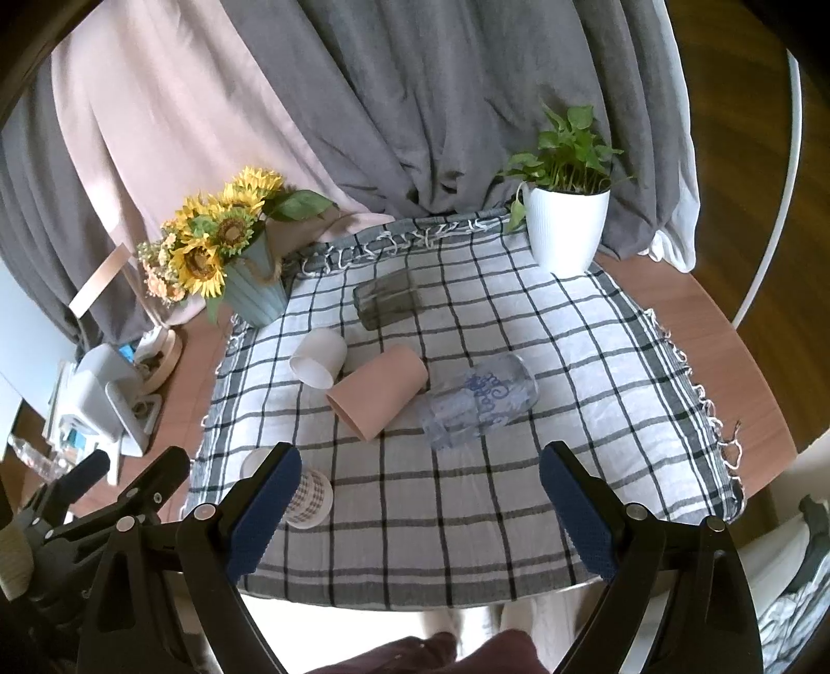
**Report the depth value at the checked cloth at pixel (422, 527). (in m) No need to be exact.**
About 0.29 m.

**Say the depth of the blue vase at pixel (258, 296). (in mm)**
About 507 mm.

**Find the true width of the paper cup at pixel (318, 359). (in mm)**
About 63 mm.

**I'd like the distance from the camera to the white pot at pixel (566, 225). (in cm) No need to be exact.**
About 41 cm.

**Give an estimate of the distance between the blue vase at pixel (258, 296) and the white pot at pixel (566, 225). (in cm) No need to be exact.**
About 52 cm.

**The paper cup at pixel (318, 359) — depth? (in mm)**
About 391 mm.

